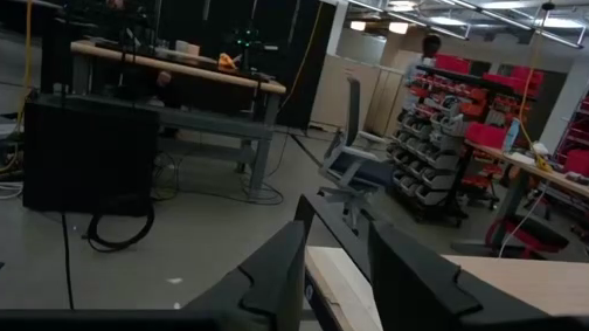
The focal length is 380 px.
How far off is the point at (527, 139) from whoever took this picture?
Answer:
Depth: 2.64 meters.
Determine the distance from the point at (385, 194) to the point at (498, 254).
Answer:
About 1.09 meters.
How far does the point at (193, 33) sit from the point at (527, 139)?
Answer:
2.93 meters
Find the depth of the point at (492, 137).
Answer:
2.61 meters or so.
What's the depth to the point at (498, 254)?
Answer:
I'd say 2.67 meters.
